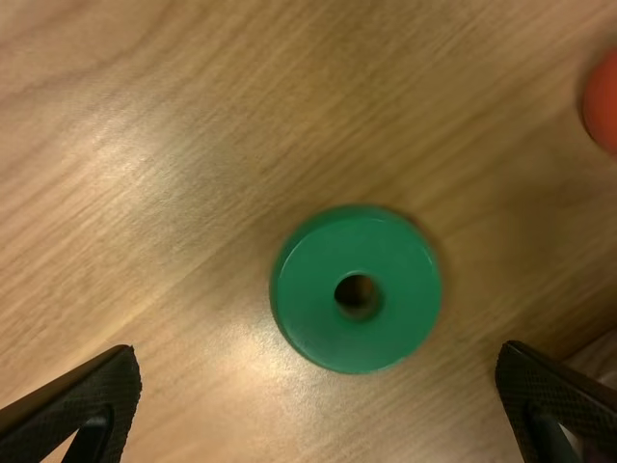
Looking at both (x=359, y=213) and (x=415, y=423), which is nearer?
(x=359, y=213)

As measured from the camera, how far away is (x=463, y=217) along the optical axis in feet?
0.452

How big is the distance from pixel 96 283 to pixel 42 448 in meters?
0.095

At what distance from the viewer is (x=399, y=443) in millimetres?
151

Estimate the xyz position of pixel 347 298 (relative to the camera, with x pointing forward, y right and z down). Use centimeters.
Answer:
(13.6, 1.3, 2.5)

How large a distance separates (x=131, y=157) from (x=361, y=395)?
0.407 feet

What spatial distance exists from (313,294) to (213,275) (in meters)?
0.041

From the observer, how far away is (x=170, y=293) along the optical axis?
14.1cm

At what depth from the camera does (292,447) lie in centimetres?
15.1

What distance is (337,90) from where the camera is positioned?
5.14 inches

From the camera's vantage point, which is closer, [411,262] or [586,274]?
[411,262]

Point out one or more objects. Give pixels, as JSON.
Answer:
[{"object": "dark green ring", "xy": [386, 333]}]

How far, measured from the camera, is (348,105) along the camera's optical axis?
0.131m

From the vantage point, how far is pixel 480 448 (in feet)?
0.497

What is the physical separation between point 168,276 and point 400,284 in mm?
84

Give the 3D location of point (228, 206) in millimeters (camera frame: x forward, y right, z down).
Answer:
(136, -30, -8)

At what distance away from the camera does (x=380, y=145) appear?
133mm
